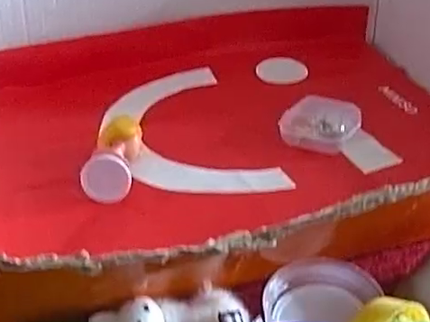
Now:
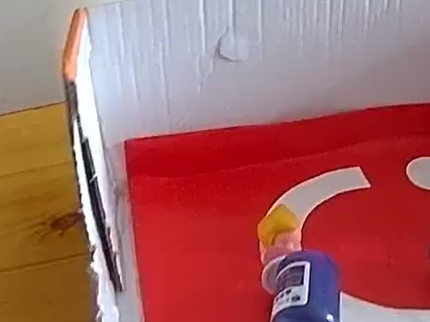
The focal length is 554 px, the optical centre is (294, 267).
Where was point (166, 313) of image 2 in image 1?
[3, 186]
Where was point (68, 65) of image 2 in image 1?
out of view
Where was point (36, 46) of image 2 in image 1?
out of view
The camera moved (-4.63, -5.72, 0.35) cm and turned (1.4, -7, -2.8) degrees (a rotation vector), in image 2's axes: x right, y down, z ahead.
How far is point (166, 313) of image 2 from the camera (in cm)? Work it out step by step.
Same point in image 1: (3, 186)
Lens distortion: too large to triangulate
Depth ≈ 23.9 cm
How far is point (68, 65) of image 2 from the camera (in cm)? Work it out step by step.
Same point in image 1: out of view, so can't triangulate
Depth ≈ 16.9 cm
